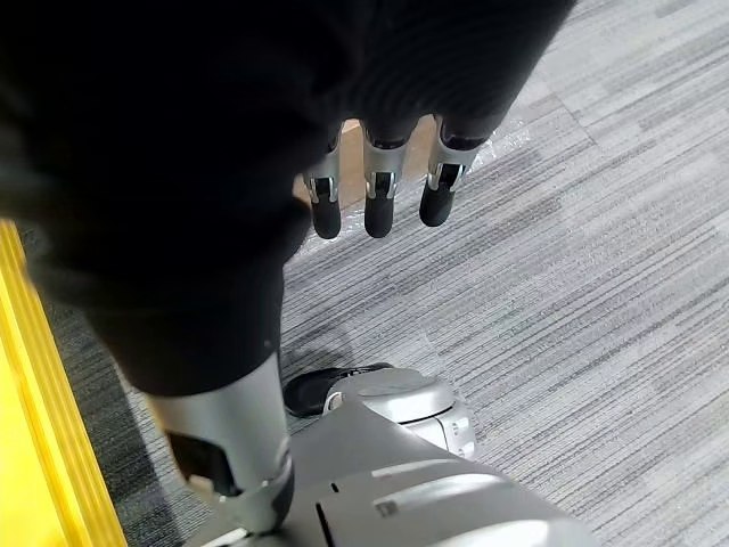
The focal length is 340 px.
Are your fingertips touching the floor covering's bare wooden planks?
No, there are no bare wooden planks on the floor here.

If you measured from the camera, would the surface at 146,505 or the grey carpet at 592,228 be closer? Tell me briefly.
Closer: the surface at 146,505

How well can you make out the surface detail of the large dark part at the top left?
Poorly, because it is very dark and blurry.

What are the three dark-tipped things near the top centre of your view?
Robot fingers

